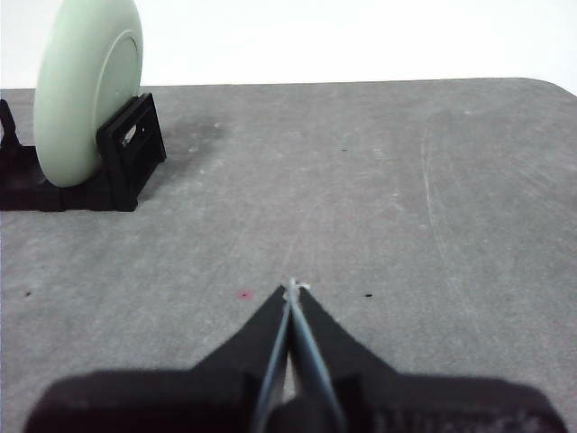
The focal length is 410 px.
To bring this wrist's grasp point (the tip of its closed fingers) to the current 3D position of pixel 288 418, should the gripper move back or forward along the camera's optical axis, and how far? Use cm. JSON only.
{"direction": "back", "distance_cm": 4.1}

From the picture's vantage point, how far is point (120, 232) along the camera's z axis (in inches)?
14.21

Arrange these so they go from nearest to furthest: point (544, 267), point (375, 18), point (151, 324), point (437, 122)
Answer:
1. point (151, 324)
2. point (544, 267)
3. point (437, 122)
4. point (375, 18)

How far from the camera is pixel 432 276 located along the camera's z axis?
303 millimetres

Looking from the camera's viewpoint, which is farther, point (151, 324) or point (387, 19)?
point (387, 19)

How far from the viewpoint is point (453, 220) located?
36.2cm

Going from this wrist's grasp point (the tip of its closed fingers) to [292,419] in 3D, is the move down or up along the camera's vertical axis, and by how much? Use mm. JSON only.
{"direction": "down", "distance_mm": 20}

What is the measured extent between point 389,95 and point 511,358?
0.502 m

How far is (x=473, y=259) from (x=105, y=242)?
30.3cm

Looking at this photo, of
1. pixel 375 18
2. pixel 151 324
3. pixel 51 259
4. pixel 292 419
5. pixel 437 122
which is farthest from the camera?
pixel 375 18

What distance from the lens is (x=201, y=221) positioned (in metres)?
0.373

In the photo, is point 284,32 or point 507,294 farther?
point 284,32

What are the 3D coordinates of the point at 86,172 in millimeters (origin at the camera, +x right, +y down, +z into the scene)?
(-190, -39, 370)

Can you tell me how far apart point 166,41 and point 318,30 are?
258 millimetres

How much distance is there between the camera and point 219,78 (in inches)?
28.51

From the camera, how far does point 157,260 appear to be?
1.076 ft

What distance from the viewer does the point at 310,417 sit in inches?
3.48

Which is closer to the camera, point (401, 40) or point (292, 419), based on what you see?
point (292, 419)

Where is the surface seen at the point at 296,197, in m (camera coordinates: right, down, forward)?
(0.000, -0.018, 0.404)

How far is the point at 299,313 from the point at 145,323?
0.659ft

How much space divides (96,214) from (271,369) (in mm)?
354

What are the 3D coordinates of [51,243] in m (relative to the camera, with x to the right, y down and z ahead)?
(-0.209, 0.024, 0.350)

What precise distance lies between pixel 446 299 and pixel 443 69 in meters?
0.546

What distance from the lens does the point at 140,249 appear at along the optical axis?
0.340 meters

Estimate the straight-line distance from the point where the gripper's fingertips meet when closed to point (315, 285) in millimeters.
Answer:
169

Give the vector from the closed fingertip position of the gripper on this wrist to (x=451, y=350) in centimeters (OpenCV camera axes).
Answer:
(9.5, 5.7, 11.6)

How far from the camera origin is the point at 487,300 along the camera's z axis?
28.2cm
